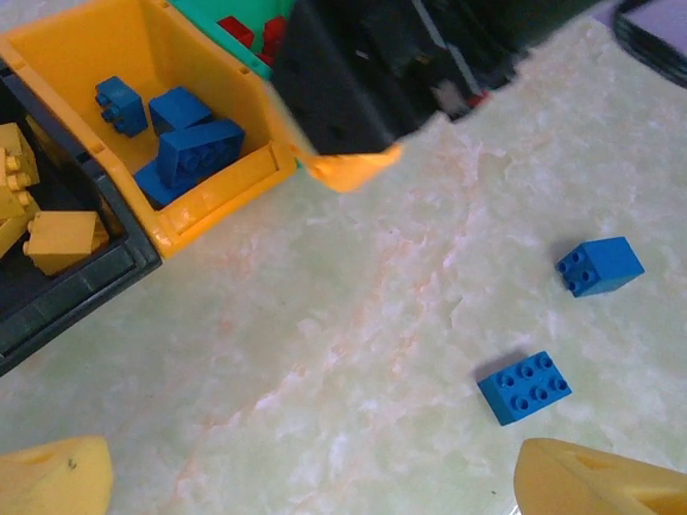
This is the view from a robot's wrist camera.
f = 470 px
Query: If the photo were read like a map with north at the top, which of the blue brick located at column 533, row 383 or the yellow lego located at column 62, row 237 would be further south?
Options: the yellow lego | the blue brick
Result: the blue brick
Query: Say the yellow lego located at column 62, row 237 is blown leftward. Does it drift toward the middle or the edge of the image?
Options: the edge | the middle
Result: the edge
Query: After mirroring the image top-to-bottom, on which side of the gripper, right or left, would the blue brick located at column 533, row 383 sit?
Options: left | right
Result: right
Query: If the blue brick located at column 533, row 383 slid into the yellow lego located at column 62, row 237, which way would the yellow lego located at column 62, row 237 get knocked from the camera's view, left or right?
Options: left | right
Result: left
